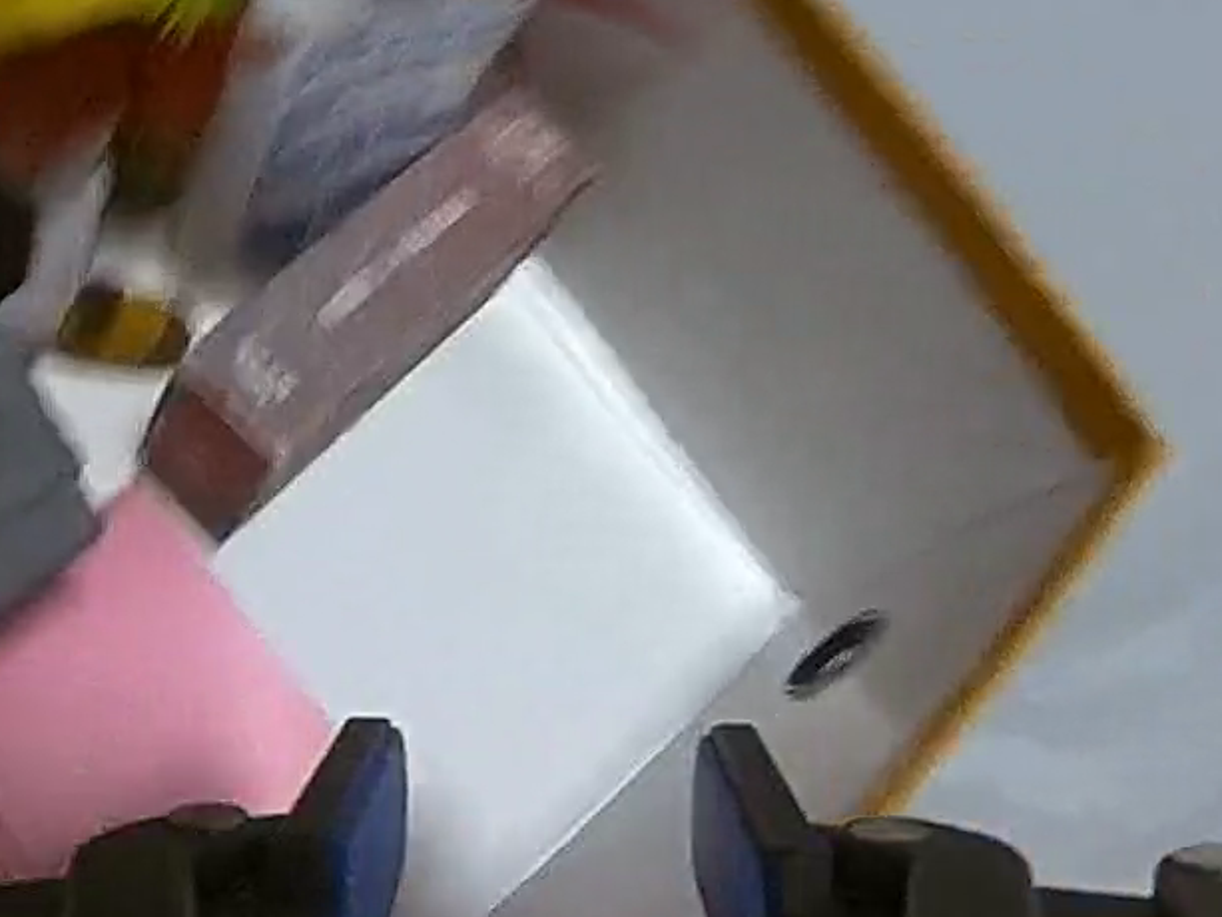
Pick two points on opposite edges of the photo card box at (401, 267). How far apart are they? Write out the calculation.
True size ≈ 10.2 cm
Endpoints: (162, 488), (560, 122)
Size in pixels = √((560 − 162)² + (488 − 122)²) = 541 px
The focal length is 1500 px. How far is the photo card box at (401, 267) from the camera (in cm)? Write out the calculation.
Distance from the camera = focal length × true size ÷ size in pixels = 1500 × 10.2 ÷ 541 = 28.3 cm
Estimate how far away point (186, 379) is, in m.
0.241
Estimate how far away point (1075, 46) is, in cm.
47.5
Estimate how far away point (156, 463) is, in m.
0.272
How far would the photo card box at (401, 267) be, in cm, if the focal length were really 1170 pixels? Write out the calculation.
Distance from the camera = focal length × true size ÷ size in pixels = 1170 × 10.2 ÷ 541 = 22.1 cm
